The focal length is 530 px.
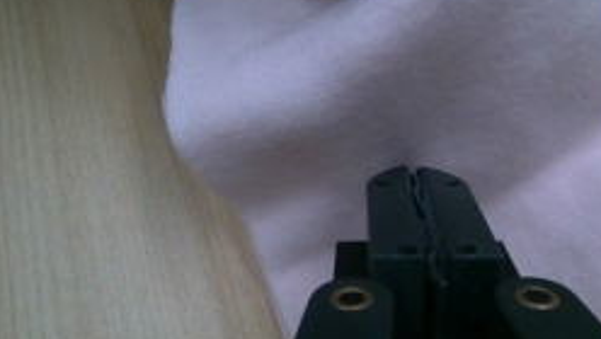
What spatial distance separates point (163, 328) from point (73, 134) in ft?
0.18

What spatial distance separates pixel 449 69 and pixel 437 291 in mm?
35

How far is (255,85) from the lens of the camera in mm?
97

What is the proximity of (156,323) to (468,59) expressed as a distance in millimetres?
79

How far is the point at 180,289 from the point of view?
11.3 cm

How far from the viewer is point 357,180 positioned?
0.307 feet

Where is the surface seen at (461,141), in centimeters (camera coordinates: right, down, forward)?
(2.8, -0.5, 9.0)

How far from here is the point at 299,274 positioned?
10.0cm

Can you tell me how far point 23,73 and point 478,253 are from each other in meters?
0.13

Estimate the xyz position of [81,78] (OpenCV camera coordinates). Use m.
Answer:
(-0.057, -0.024, 0.147)

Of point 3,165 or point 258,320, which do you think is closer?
point 258,320

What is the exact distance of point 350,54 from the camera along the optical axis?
0.09 meters

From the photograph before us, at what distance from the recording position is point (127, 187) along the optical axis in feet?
0.42

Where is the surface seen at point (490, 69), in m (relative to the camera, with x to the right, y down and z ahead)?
(0.031, -0.016, 0.083)

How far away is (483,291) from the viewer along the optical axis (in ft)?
0.21

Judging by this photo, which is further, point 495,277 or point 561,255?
point 561,255

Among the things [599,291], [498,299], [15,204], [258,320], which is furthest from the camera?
[15,204]

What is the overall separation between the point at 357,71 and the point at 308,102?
1.1 centimetres

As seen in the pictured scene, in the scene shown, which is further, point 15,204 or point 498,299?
point 15,204

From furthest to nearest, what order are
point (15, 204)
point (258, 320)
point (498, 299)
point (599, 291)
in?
point (15, 204)
point (258, 320)
point (599, 291)
point (498, 299)

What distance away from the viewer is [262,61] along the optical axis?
97 millimetres

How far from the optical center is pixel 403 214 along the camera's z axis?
0.08 m
